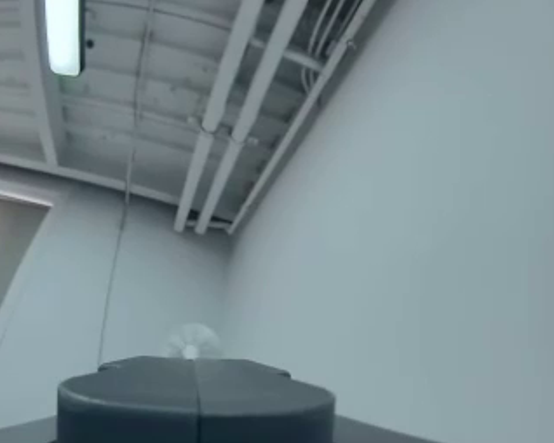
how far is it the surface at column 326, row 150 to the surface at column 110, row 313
I'd say 158 centimetres.

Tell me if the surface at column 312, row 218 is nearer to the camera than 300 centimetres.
yes

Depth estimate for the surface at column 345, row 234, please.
That's 91 centimetres.

